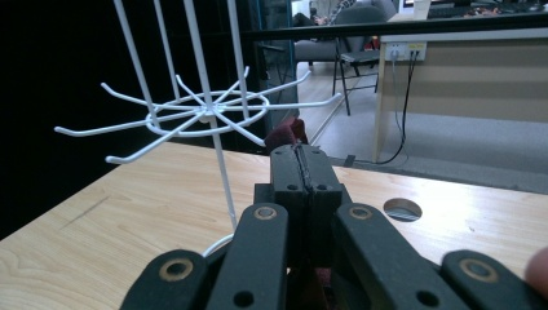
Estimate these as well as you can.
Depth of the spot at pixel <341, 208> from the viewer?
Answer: 0.076 m
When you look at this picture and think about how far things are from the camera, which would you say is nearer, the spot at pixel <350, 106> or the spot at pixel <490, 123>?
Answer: the spot at pixel <490, 123>
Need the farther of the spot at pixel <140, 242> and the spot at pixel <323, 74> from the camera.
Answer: the spot at pixel <323, 74>
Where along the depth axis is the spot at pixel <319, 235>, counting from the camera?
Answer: 0.084 m
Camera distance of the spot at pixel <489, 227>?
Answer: 0.342 m
